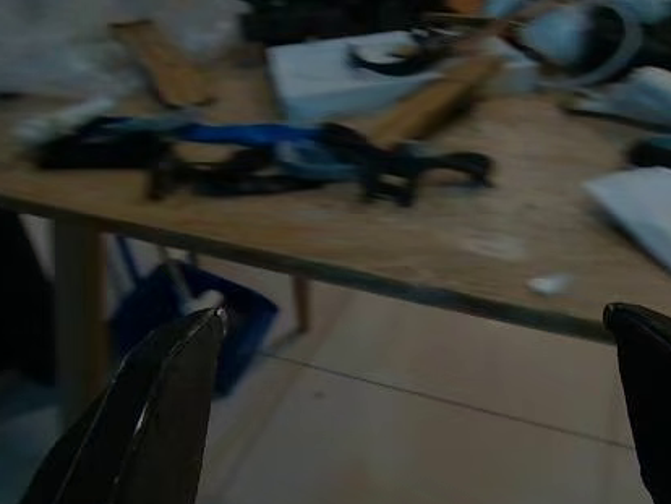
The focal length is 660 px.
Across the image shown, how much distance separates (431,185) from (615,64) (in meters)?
0.172

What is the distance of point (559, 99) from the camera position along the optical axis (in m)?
0.437

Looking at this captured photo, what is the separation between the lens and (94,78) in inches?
19.67

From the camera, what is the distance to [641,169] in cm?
32.2

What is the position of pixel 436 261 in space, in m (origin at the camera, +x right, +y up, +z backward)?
(0.046, -0.004, -0.296)

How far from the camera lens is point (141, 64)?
0.518 metres

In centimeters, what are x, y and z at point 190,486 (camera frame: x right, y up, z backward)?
(-2.0, -3.3, -9.4)

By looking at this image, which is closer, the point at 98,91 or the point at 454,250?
the point at 454,250

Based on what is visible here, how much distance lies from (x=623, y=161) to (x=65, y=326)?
0.535m

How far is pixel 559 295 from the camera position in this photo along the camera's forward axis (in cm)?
27.0

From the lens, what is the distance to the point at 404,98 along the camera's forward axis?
1.368 ft

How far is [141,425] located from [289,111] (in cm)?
37.8

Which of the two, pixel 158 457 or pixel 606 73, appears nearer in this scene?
pixel 158 457

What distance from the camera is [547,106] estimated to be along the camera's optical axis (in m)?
0.434

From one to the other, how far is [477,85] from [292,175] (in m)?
0.140

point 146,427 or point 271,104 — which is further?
point 271,104

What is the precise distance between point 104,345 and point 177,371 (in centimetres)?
65.2

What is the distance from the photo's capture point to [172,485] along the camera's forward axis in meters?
0.086

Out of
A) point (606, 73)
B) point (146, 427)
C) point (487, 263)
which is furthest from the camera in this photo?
point (606, 73)

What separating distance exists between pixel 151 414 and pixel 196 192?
0.982ft

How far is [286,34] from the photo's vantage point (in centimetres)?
53.1

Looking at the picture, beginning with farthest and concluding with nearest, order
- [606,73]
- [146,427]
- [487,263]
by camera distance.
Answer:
[606,73] > [487,263] > [146,427]

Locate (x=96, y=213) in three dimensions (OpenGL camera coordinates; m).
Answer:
(-0.129, 0.022, -0.363)
